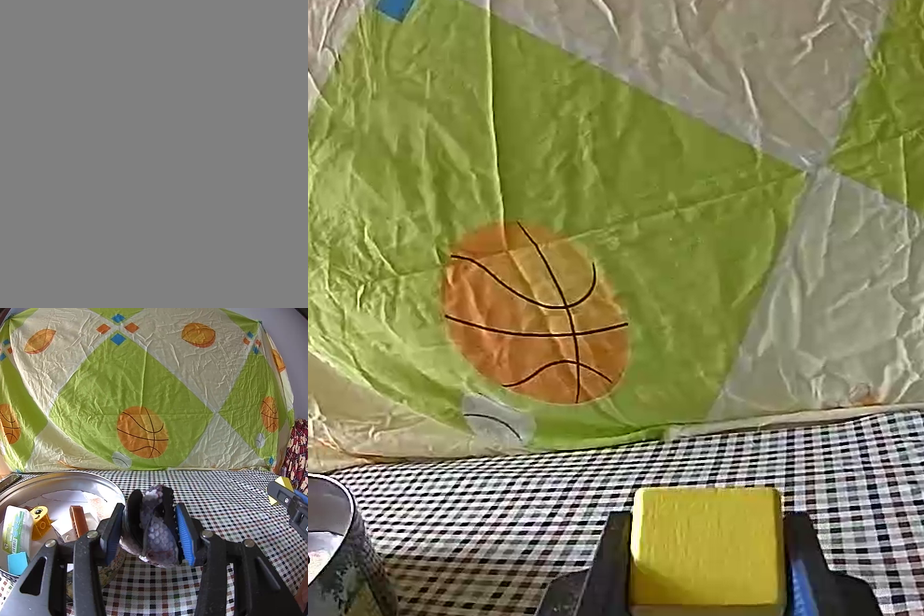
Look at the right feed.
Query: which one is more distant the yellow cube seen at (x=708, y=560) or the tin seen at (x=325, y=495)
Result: the tin
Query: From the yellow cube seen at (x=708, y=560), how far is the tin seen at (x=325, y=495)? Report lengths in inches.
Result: approximately 14.2 inches
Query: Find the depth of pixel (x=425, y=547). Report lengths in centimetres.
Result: approximately 37.6 centimetres
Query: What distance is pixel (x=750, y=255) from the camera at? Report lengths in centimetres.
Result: approximately 43.3 centimetres
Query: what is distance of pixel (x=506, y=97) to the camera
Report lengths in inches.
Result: approximately 17.4 inches
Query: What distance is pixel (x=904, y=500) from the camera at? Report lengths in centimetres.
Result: approximately 30.9 centimetres
